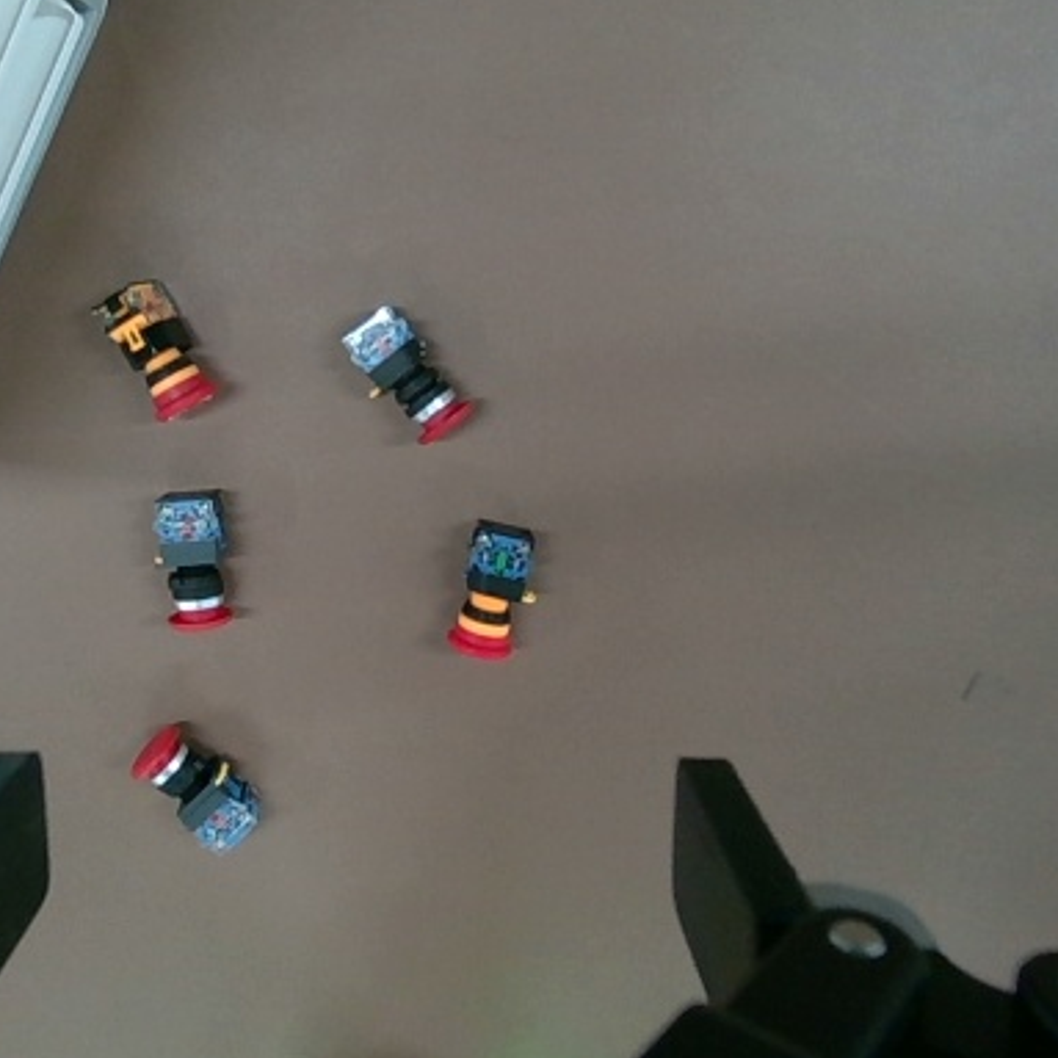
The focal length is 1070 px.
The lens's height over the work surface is 62.0 cm.
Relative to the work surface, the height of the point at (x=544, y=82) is 0.0 cm.
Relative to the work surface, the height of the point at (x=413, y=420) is 2.5 cm.
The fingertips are 46.8 cm off the work surface.
